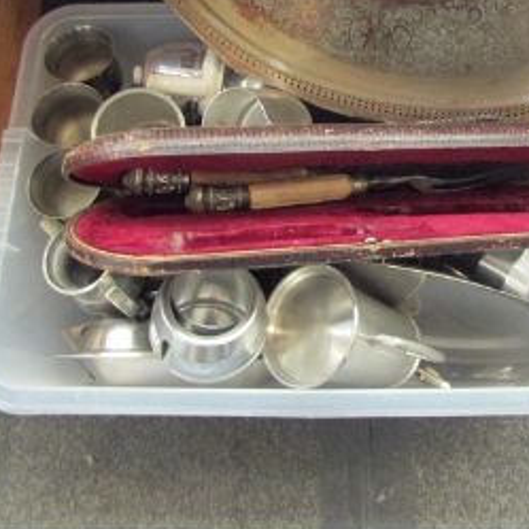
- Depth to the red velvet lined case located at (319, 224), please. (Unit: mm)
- Estimated at 1076mm.
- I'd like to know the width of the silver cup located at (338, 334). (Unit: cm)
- Around 8.4cm, I'd say.
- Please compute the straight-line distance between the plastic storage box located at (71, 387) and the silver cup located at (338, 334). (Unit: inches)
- Estimated: 8.7in.
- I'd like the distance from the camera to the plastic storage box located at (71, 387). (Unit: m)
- 1.183m from the camera.
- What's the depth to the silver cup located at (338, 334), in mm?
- Looks like 1205mm.
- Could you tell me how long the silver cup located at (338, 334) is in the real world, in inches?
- Probably 5.8in.
